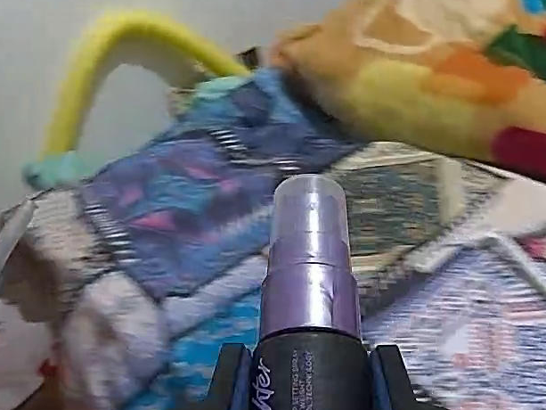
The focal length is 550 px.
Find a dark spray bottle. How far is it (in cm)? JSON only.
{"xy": [310, 396], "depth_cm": 10.3}
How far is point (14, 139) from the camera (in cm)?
115.3
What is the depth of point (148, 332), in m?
0.477
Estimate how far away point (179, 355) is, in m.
0.452
